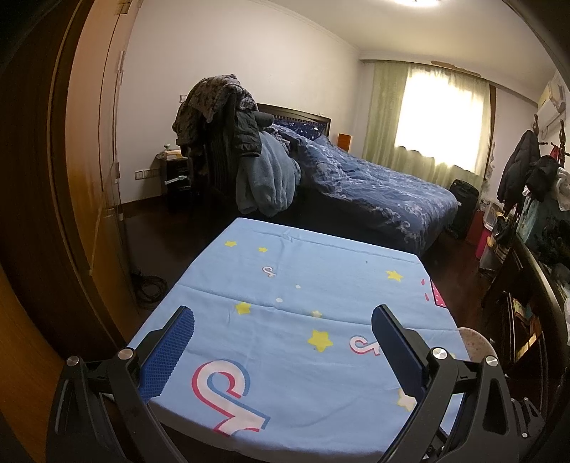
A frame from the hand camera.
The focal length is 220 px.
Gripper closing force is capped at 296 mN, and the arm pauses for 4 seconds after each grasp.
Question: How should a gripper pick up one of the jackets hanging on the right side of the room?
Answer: Pinch the fabric near the collar and lift it off gently

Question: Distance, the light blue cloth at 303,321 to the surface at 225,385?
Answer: 0.161 metres

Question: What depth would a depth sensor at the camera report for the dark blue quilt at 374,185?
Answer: 1.023 metres

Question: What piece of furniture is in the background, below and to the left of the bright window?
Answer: A bed

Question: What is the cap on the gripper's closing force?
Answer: 296 mN

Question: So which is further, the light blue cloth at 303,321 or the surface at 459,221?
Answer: the surface at 459,221

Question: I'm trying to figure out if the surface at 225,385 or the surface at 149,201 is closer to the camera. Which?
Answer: the surface at 225,385

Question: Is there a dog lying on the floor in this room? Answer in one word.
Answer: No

